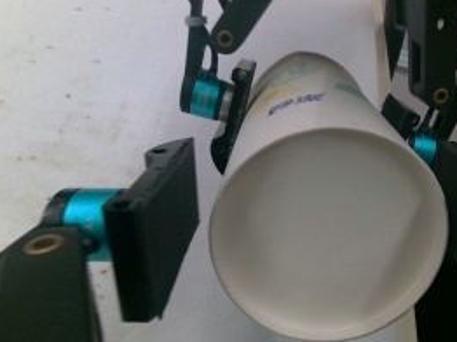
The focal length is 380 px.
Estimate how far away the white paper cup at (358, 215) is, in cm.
7.8
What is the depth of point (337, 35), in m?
0.301
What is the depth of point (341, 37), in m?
0.301
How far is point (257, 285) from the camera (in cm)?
8.0
